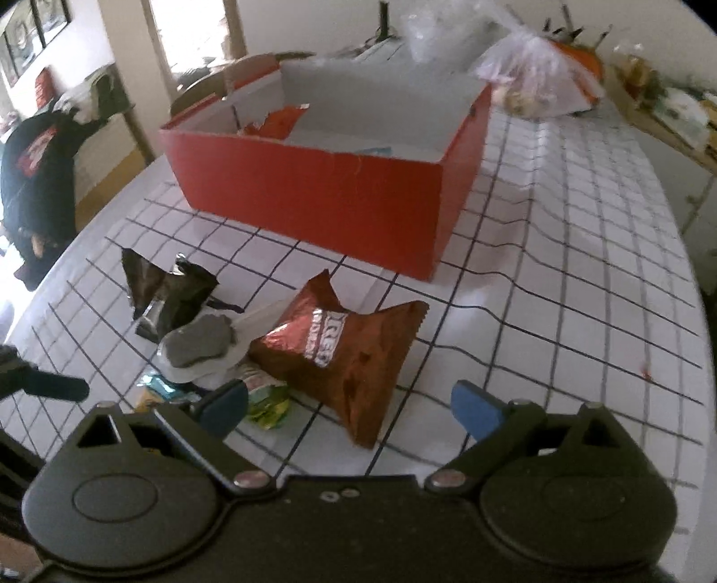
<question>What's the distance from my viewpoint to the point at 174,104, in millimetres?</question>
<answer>~608 mm</answer>
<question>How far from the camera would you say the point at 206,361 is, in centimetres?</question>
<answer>~20.4 cm</answer>
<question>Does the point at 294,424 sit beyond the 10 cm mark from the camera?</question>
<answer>yes</answer>
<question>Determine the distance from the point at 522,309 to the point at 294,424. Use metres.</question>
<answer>~0.183 m</answer>
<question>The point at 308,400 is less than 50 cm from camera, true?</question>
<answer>yes</answer>
